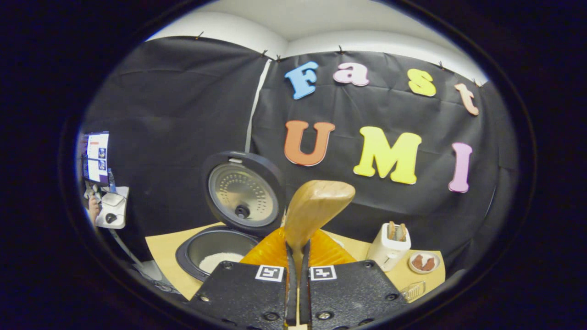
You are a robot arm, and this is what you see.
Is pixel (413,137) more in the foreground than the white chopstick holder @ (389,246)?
No
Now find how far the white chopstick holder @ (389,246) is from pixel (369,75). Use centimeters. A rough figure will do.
108 cm
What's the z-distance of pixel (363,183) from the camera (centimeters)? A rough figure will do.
74 cm
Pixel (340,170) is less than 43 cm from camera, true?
No
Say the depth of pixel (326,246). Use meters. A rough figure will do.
0.10 m
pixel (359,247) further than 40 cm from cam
Yes
